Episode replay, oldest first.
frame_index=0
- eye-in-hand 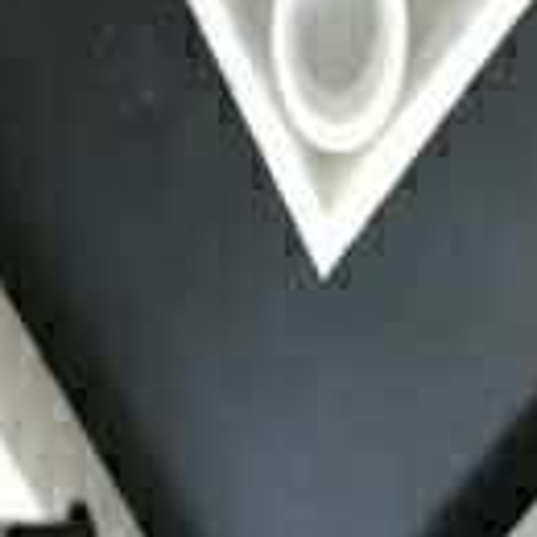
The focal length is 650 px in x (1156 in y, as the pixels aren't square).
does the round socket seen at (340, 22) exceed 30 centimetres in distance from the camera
No.

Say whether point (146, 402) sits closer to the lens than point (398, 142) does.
No.

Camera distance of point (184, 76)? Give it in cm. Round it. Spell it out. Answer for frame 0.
Nineteen centimetres.

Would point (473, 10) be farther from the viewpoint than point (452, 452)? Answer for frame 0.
No.

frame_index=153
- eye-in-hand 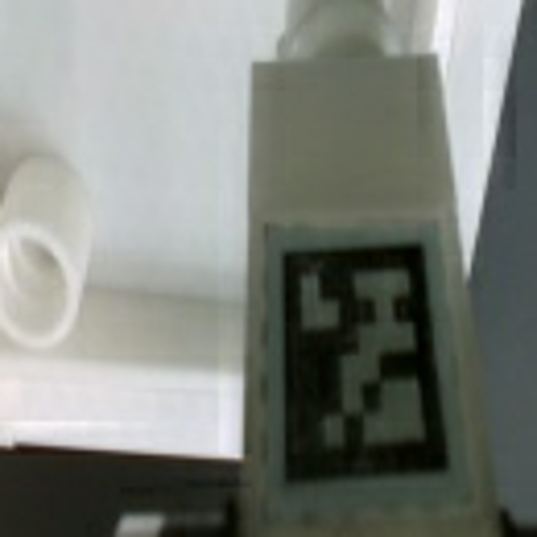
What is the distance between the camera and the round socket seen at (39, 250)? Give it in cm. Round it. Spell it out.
Twenty-six centimetres.

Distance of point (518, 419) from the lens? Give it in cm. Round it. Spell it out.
Thirty-one centimetres.

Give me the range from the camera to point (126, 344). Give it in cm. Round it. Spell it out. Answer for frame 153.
Twenty-seven centimetres.

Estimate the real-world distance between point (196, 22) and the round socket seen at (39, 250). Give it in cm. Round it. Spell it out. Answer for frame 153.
Eight centimetres.

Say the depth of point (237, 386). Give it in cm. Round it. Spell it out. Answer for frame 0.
Twenty centimetres.

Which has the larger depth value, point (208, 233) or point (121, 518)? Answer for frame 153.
Point (121, 518).

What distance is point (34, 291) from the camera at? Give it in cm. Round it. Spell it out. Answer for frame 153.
Twenty-six centimetres.

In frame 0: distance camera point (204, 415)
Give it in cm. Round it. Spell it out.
Twenty centimetres.

